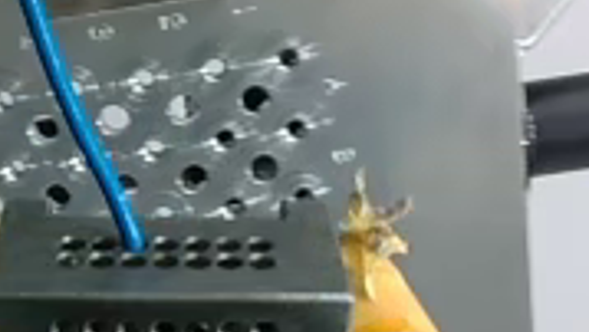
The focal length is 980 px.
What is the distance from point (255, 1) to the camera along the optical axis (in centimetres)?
27.4

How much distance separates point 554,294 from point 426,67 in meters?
0.106

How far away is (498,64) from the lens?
0.285m

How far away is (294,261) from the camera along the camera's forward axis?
117 millimetres

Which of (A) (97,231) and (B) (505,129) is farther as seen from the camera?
(B) (505,129)

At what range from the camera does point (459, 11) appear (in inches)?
11.06

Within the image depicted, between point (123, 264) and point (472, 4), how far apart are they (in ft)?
0.619

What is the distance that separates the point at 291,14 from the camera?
275 millimetres

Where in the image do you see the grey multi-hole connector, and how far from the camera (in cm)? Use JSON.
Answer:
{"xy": [156, 277], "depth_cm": 11.2}

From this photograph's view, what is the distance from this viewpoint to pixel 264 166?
28.8 cm

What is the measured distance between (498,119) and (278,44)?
66 mm

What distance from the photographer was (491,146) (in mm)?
290

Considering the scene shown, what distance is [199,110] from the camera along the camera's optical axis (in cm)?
27.8

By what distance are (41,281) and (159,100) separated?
17.0 centimetres

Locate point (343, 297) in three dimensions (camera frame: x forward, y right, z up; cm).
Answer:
(11.2, 0.5, -1.5)

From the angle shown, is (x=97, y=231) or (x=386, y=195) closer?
(x=97, y=231)

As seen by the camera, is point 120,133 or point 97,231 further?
point 120,133

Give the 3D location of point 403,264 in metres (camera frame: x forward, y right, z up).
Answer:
(0.296, 0.032, -0.029)
